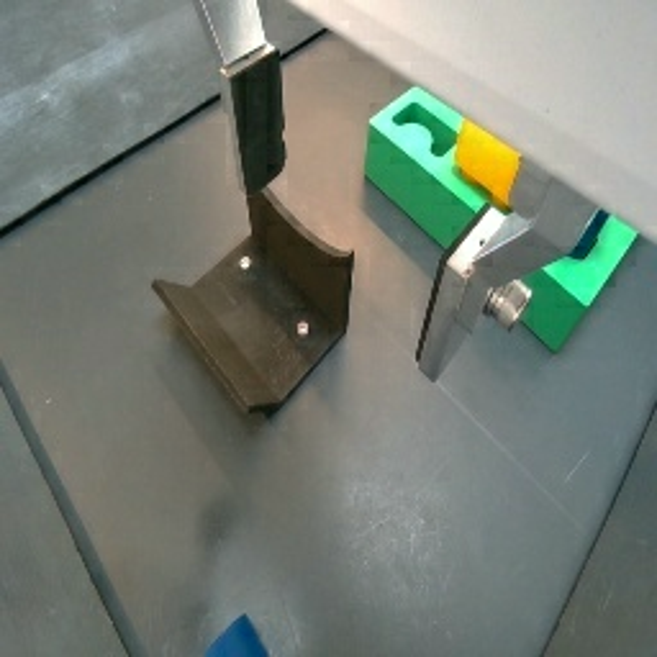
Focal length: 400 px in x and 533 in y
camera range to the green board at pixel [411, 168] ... 37.4cm
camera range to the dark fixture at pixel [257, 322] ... 33.8cm
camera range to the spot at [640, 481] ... 27.6cm
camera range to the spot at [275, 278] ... 35.9cm
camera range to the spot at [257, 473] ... 28.9cm
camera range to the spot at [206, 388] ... 31.8cm
